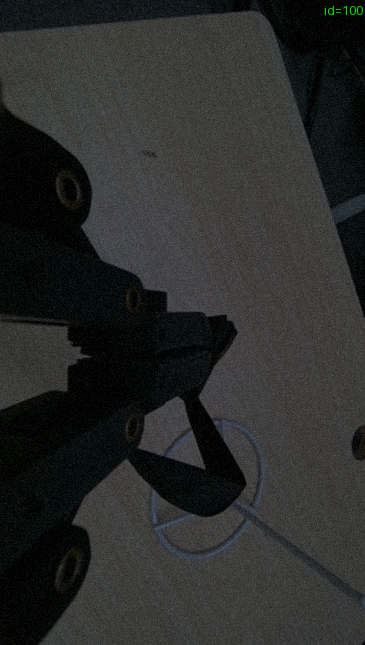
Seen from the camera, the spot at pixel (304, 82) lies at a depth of 51.4in.
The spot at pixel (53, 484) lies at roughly 2.1in from the camera.
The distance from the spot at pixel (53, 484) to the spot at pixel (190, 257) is 11.4in.
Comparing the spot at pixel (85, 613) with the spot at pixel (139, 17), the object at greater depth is the spot at pixel (139, 17).
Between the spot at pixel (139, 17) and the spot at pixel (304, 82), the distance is 27.2in.
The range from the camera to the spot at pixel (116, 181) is 11.4in.
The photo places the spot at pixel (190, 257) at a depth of 12.8in.
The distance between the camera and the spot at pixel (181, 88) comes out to 12.6in.
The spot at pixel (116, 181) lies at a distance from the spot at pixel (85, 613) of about 14.7in.
